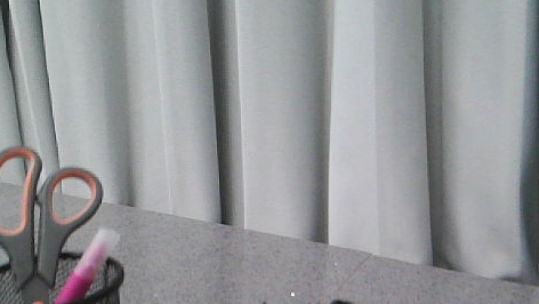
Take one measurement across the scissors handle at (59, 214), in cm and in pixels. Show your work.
Physical size ≈ 6.8 cm
Edges: (38, 252), (85, 170)
Size in the image = √((85 - 38)² + (252 - 170)²) = 95 px
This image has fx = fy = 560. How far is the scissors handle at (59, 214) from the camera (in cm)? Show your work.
Distance from the camera = focal length × physical size / size in the image = 560 × 6.8 / 95 = 40.1 cm
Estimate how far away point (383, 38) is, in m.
0.589
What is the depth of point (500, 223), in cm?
64.0
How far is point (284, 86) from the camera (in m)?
0.663
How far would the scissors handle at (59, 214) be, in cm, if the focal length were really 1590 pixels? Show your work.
Distance from the camera = focal length × physical size / size in the image = 1590 × 6.8 / 95 = 113.8 cm
